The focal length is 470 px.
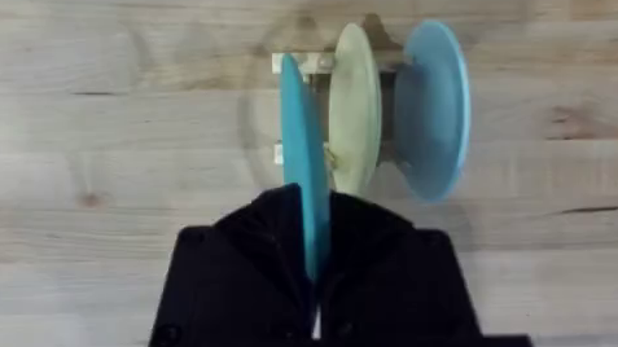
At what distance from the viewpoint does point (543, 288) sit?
39.9 centimetres

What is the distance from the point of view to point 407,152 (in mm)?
334

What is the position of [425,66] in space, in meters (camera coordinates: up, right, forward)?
(0.068, 0.074, 0.298)

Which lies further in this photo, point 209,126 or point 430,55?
point 209,126

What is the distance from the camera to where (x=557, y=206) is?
385 mm

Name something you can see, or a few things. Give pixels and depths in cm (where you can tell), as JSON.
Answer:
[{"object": "dish rack", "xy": [293, 65]}, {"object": "turquoise plate", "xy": [303, 161]}, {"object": "pale blue plate", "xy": [433, 102], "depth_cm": 28.9}, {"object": "cream plate", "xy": [356, 102], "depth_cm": 28.1}]

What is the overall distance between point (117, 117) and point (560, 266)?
379mm

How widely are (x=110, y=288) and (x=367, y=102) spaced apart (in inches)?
10.73

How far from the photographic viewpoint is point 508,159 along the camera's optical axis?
377 mm

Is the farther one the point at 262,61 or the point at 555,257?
the point at 555,257

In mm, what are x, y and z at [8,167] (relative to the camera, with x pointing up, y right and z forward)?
(5, -237, 373)

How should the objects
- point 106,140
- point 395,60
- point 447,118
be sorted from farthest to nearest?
point 106,140
point 395,60
point 447,118

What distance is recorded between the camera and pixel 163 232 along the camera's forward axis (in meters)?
0.385

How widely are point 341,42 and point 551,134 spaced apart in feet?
0.615

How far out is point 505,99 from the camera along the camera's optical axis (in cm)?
36.7

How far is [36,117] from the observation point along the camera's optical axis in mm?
366

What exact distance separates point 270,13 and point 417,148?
0.150 meters

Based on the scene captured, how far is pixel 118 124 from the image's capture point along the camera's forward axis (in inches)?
14.50
